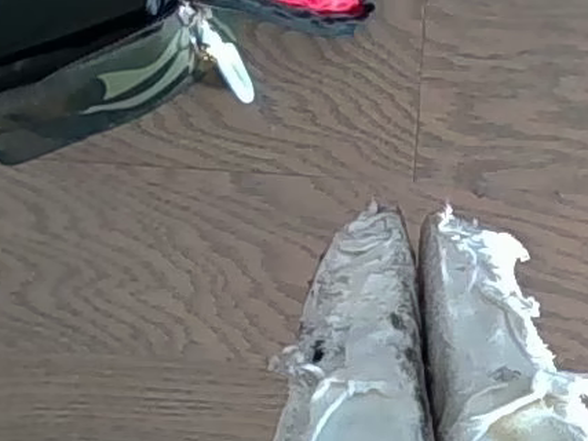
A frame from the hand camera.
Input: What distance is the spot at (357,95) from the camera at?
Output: 60.5 centimetres
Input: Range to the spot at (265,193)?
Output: 60.4 centimetres
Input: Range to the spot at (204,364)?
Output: 60.0 centimetres
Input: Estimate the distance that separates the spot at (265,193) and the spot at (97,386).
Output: 17.3 centimetres
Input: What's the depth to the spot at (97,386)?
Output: 60.4 centimetres
